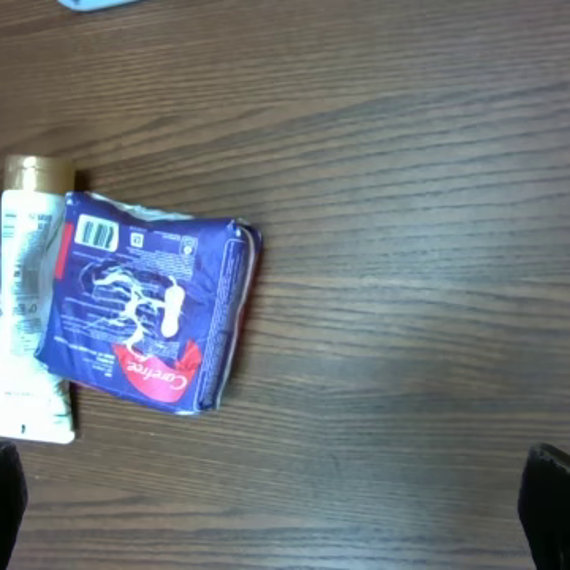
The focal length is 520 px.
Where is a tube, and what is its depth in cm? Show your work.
Location: (22, 409)
Edge pixels: (21, 437), (52, 159)
Span in the image = sqrt((52 - 21)**2 + (437 - 159)**2) = 280 px
True span ~ 20.9 cm
Depth = focal length * true span / span in the image = 520 * 20.9 / 280 = 38.8 cm
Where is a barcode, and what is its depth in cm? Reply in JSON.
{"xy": [95, 235], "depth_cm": 33.4}
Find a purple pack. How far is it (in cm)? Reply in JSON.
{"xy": [155, 268], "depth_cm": 32.1}
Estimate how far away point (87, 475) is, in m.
0.396
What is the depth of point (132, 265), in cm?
32.5
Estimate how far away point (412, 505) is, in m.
0.327
